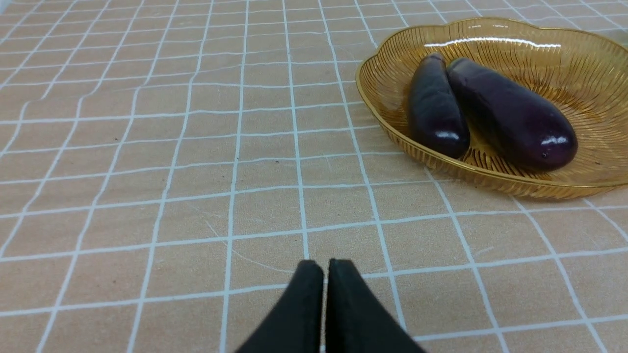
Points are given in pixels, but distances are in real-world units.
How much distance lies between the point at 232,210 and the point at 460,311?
15.6 centimetres

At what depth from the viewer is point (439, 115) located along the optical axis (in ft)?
1.04

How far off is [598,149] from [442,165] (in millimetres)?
140

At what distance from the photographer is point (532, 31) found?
42.0 centimetres

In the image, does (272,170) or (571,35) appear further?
(571,35)

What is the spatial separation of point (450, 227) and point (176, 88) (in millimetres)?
293

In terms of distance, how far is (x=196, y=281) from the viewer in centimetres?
26.1

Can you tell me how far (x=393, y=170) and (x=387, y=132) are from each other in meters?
0.03

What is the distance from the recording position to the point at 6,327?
24.2cm

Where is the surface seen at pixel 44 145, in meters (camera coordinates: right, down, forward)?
(-0.225, -0.031, 0.369)

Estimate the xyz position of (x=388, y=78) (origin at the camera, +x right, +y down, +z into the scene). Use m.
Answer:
(0.066, -0.095, 0.402)

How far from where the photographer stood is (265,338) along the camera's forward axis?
0.08m

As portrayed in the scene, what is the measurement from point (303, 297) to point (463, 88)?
0.31m

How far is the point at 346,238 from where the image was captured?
0.28 m

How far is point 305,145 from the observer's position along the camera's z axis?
356 millimetres

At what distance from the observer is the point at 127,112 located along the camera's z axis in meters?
0.40

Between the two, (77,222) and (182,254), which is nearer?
(182,254)

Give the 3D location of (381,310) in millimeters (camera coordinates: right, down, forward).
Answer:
(13, 26, 88)

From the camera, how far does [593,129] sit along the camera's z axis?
0.36 m

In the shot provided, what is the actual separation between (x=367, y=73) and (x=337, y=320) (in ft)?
1.03

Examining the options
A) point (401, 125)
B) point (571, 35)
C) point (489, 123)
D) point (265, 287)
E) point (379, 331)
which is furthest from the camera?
point (571, 35)

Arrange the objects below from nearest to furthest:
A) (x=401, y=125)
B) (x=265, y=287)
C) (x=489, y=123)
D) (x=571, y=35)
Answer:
(x=265, y=287) → (x=489, y=123) → (x=401, y=125) → (x=571, y=35)
